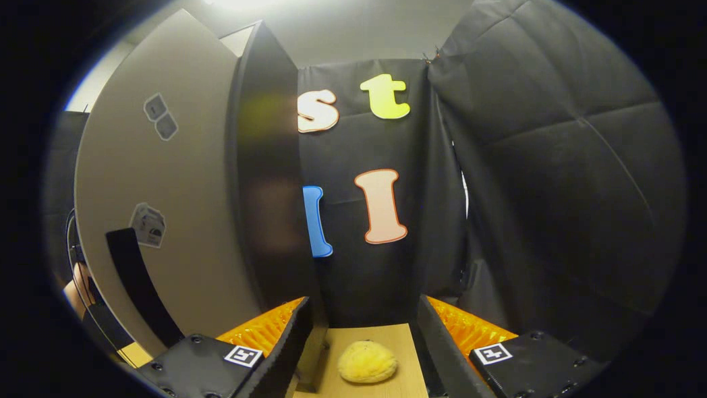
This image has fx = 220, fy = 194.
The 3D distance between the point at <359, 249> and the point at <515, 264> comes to 0.529m.
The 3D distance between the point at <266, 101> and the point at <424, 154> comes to 0.613m.
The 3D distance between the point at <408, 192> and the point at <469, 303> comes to 0.526m.
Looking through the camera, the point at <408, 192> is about 0.776m away.
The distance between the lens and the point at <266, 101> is 0.379m.
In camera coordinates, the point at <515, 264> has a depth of 0.439m.
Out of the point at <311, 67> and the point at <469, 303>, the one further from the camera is the point at <311, 67>.
